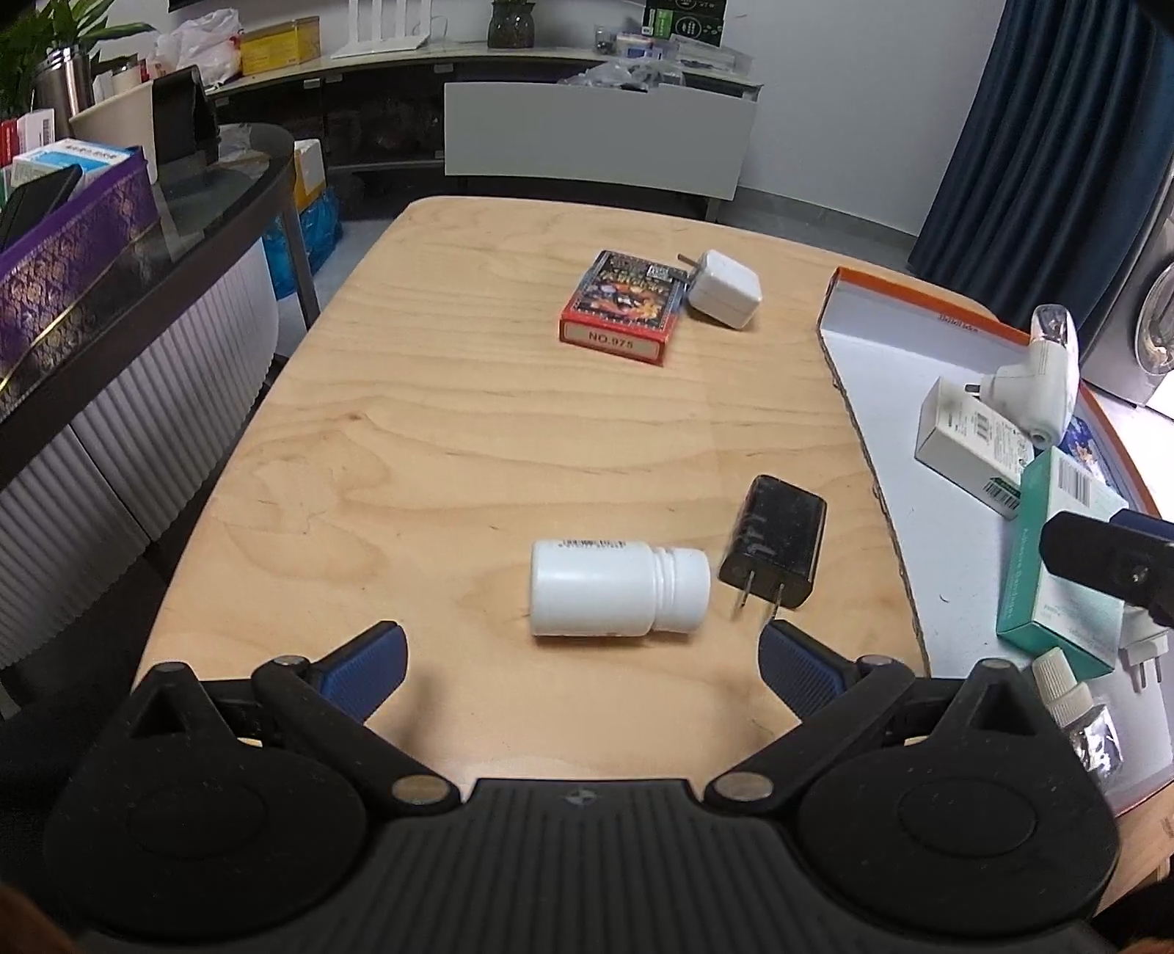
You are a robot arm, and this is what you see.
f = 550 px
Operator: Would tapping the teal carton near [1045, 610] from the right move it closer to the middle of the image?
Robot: yes
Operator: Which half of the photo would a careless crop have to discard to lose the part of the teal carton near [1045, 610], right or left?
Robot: right
